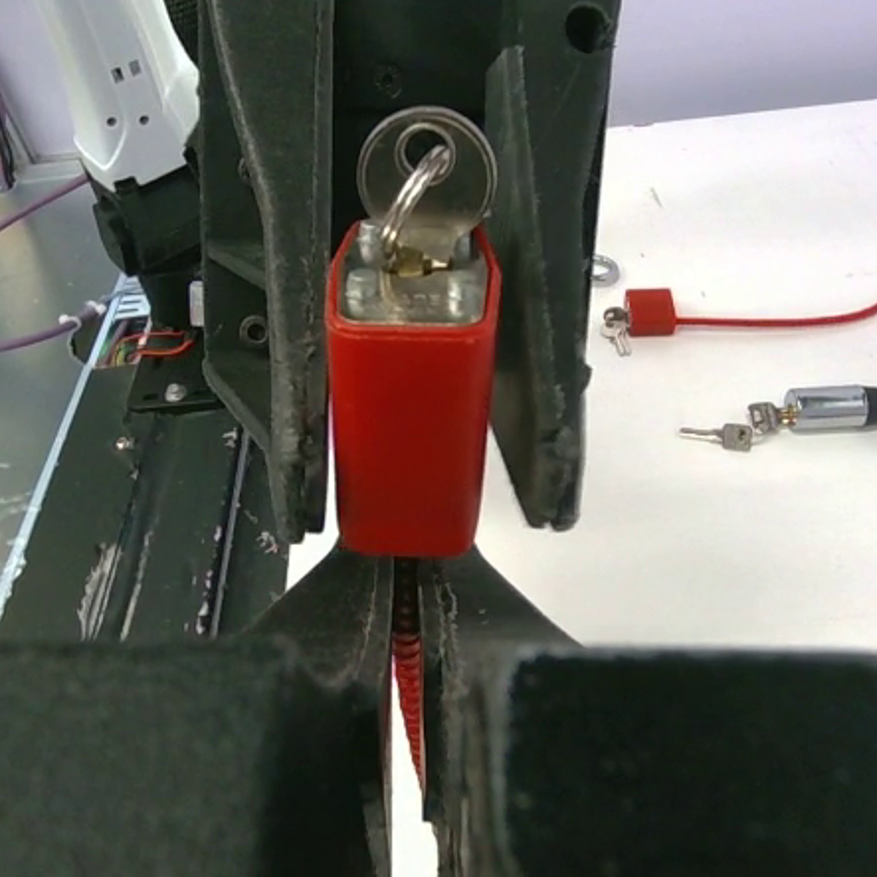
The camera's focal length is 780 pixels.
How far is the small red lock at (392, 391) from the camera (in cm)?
8.3
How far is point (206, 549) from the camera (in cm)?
45.2
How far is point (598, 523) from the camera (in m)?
0.436
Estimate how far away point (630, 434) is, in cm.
47.7
